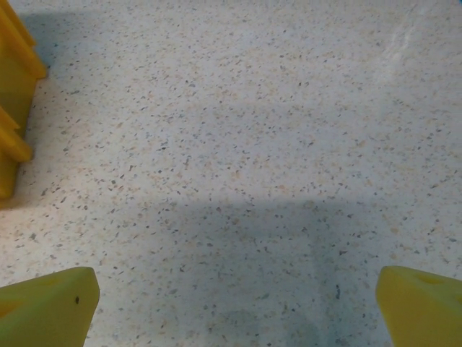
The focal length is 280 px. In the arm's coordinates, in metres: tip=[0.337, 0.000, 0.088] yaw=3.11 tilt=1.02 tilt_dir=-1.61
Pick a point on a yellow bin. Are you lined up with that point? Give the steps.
Yellow bin: pixel (22, 66)
Going straight down, the gripper lands at: (234, 310)
Offset right in the picture ~ -0.172 m
Offset up in the picture ~ 0.176 m
Picture right, in the arm's axes = (cos(yaw), sin(yaw)) = (cos(3.11), sin(3.11)) = (-1.000, 0.032)
Picture up, in the arm's axes = (-sin(yaw), cos(yaw)) = (-0.032, -1.000)
Move = offset right * picture right + offset up * picture up = -0.172 * (-1.000, 0.032) + 0.176 * (-0.032, -1.000) = (0.166, -0.182) m
Goal = tip + move = (0.337, 0.000) + (0.166, -0.182) = (0.503, -0.182) m
Length of the move = sqrt(0.166**2 + (-0.182)**2) = 0.246 m
Lined up (within 0.02 m)? 0.246 >= 0.02, so no
